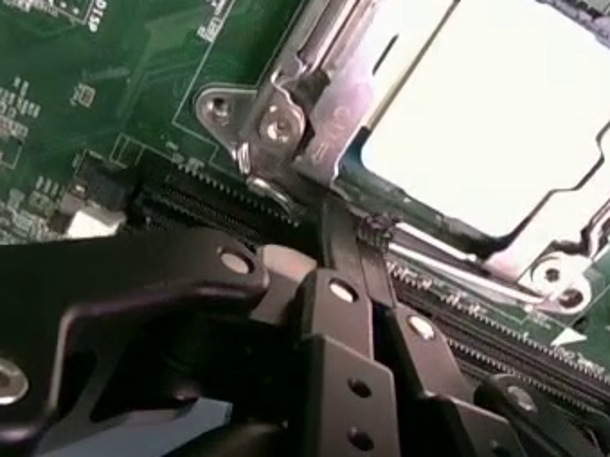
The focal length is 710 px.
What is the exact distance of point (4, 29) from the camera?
142 mm

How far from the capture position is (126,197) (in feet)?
0.464

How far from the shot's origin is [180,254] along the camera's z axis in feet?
0.340

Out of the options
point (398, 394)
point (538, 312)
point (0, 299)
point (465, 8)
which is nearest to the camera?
point (0, 299)

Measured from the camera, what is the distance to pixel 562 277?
6.35 inches

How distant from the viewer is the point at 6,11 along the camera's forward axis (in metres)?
0.140

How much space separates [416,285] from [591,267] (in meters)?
0.041

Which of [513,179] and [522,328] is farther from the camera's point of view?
[522,328]

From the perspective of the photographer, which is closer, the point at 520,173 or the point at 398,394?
the point at 398,394

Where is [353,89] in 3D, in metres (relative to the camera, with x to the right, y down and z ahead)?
(0.009, -0.026, 0.139)

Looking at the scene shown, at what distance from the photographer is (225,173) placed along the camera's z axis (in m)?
0.157

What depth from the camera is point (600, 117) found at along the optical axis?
0.142 meters

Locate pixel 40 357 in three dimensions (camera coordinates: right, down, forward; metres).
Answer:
(-0.028, 0.014, 0.074)

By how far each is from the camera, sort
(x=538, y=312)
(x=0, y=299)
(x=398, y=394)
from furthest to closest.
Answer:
(x=538, y=312) > (x=398, y=394) > (x=0, y=299)

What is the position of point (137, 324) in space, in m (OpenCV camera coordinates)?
(-0.022, 0.013, 0.094)

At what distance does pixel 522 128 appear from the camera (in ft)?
0.467

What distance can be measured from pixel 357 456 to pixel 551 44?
0.090 meters

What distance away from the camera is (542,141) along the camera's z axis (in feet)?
0.472

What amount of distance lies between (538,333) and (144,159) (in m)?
0.104

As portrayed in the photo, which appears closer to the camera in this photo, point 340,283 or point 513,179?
point 340,283

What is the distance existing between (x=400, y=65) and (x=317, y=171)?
27mm

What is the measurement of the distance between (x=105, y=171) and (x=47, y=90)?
2.5cm

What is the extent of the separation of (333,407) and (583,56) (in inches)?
3.46
